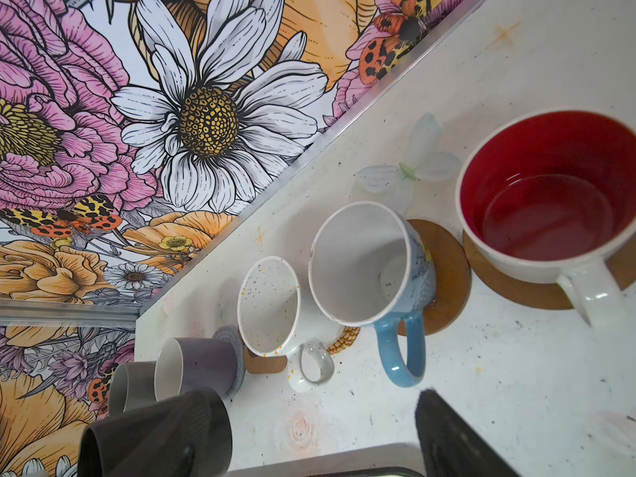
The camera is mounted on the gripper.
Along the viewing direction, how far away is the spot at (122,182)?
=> ~409 mm
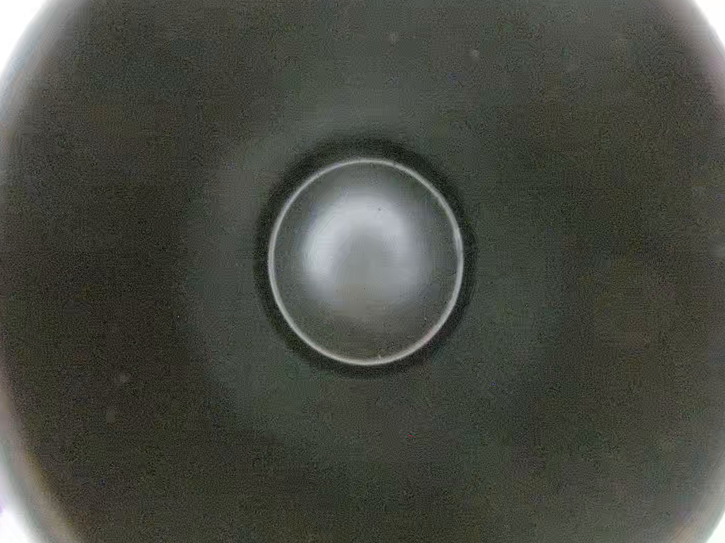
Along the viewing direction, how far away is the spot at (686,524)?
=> ~58 mm
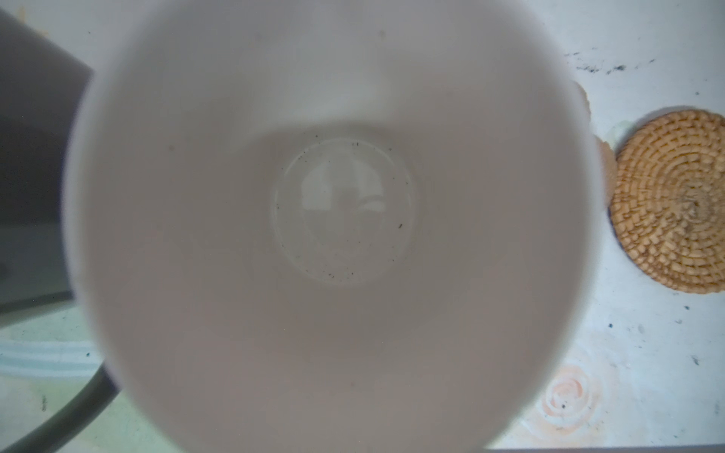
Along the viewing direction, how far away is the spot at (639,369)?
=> ~157 mm
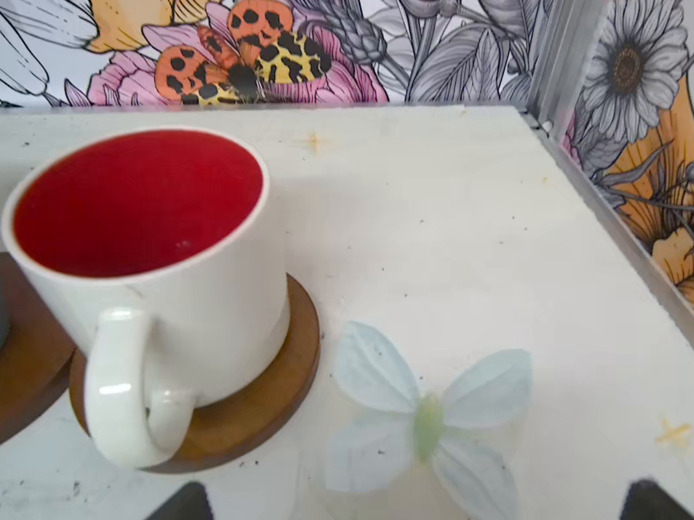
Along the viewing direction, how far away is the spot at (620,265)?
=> ~270 mm
